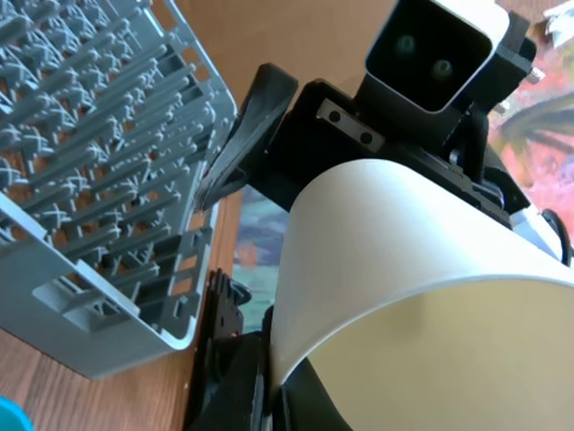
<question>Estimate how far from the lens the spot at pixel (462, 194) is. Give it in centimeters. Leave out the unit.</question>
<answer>18.2</answer>
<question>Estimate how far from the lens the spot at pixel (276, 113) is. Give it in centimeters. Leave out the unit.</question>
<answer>16.9</answer>
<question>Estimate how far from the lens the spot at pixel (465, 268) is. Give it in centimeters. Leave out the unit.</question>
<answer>7.3</answer>
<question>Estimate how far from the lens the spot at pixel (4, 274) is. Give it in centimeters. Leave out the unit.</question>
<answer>25.7</answer>
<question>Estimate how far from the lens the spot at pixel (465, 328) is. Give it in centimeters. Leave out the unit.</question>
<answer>12.7</answer>
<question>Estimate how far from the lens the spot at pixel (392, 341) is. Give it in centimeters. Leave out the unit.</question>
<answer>13.7</answer>
